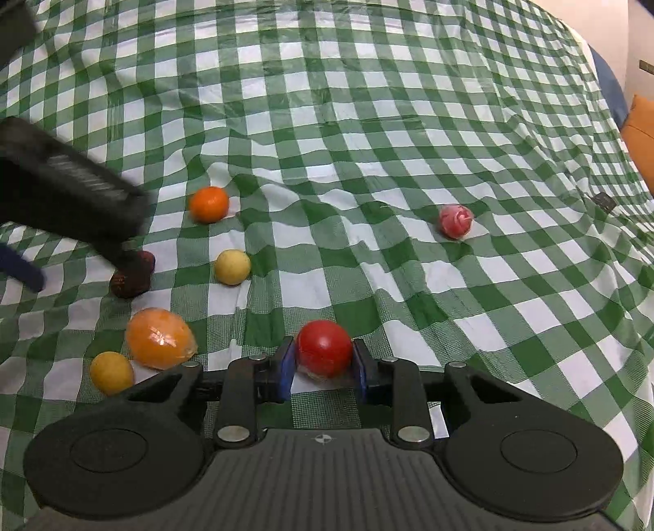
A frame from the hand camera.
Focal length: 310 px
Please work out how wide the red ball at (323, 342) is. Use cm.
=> 2.3
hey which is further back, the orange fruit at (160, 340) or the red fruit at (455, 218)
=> red fruit
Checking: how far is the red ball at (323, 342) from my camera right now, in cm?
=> 12.7
